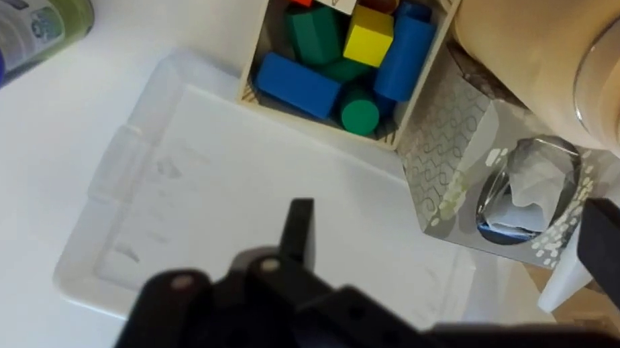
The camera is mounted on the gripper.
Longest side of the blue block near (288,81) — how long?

approximately 0.061 m

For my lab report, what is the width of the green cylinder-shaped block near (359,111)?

approximately 0.030 m

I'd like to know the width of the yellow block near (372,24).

approximately 0.032 m

